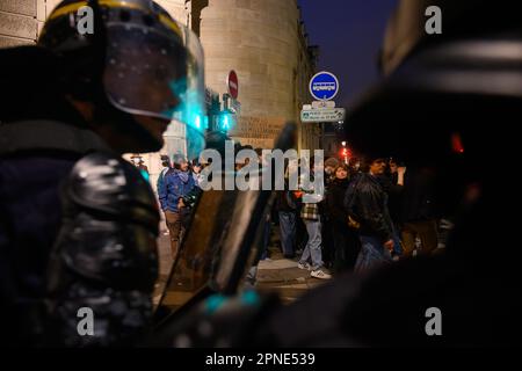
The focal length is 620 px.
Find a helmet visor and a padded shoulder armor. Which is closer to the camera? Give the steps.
Helmet visor: pixel (159, 79), depth ≈ 136.8 cm
Padded shoulder armor: pixel (103, 253), depth ≈ 117.7 cm
Comparison: 117.7 < 136.8
Answer: padded shoulder armor
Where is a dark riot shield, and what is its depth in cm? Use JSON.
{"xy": [218, 245], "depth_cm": 146.2}
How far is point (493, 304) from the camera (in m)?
0.96
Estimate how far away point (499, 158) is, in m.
0.98
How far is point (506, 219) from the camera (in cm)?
97.6
